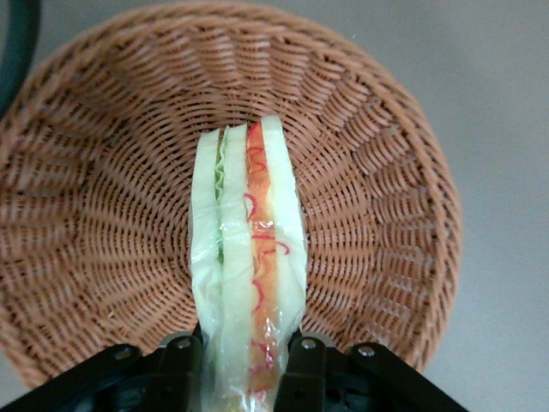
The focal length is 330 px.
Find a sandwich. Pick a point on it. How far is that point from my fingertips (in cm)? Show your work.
Where the fingertips would meet: at (252, 317), depth ~ 16.3 cm
Sandwich: at (248, 275), depth ~ 13.3 cm
Ahead = object depth - fingertip depth = 13.3 - 16.3 = -3.0 cm
Right of the fingertips ~ 0.1 cm
Down from the fingertips ~ -2.7 cm
Total distance = sqrt(ahead**2 + right**2 + down**2) = sqrt((-3.0)**2 + 0.1**2 + (-2.7)**2) = 4.0 cm
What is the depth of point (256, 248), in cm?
13.6
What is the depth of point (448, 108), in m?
0.243
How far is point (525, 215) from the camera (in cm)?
25.7
